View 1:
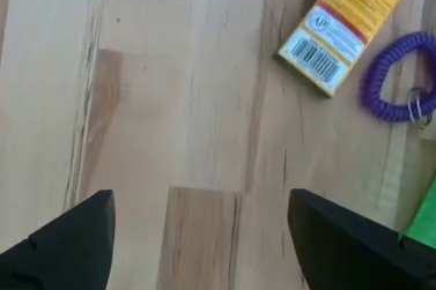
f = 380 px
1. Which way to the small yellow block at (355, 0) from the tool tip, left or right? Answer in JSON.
{"estimate": "right"}
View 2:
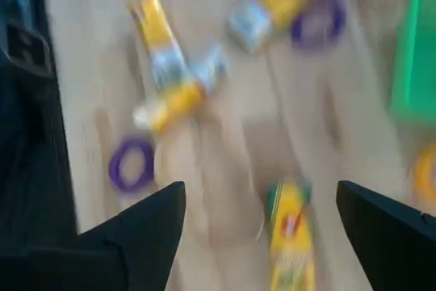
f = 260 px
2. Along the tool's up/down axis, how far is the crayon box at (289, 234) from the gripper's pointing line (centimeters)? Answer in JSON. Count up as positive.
{"up_cm": -8.8}
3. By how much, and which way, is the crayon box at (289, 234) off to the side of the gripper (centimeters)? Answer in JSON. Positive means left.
{"left_cm": -2.8}
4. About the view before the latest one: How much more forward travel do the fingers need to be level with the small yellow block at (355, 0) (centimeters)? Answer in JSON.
{"estimate_cm": 10.6}
